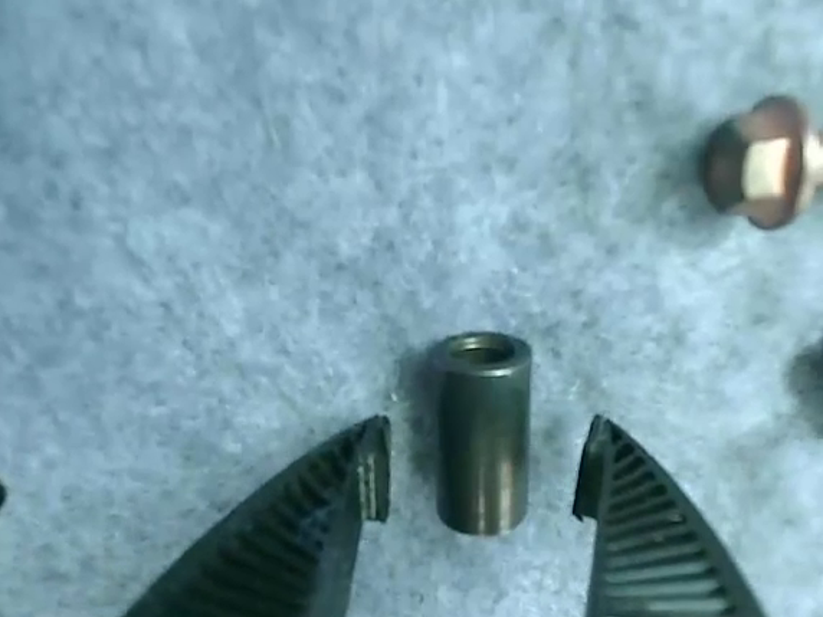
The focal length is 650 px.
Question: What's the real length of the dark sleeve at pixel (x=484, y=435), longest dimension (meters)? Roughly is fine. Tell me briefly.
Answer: Measured along its longest side, the dark sleeve at pixel (x=484, y=435) is about 0.04 m.

